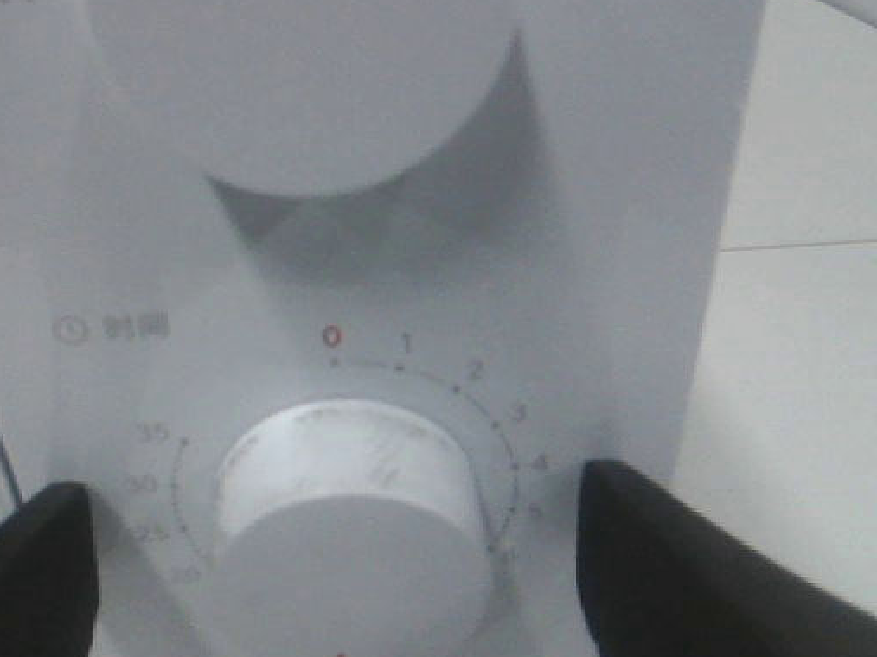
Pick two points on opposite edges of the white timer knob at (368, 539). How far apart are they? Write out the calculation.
Physical size: about 3.4 cm
Edges: (217, 539), (488, 539)
Size in the image = 488 - 217 = 271 px
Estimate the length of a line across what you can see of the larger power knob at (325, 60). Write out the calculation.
Physical size: about 3.4 cm
Edges: (106, 60), (502, 60)
Size in the image = 502 - 106 = 396 px
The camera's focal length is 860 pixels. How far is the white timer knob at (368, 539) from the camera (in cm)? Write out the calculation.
Distance = focal length * physical size / size in the image = 860 * 3.4 / 271 = 10.8 cm
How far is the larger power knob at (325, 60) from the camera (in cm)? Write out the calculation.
Distance = focal length * physical size / size in the image = 860 * 3.4 / 396 = 7.4 cm
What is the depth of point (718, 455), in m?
0.264
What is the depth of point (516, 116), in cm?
9.5
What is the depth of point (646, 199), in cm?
10.2
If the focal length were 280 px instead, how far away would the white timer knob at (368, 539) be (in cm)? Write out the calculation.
Distance = focal length * physical size / size in the image = 280 * 3.4 / 271 = 3.5 cm
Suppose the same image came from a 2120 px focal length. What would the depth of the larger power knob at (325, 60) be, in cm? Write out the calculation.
Distance = focal length * physical size / size in the image = 2120 * 3.4 / 396 = 18.2 cm
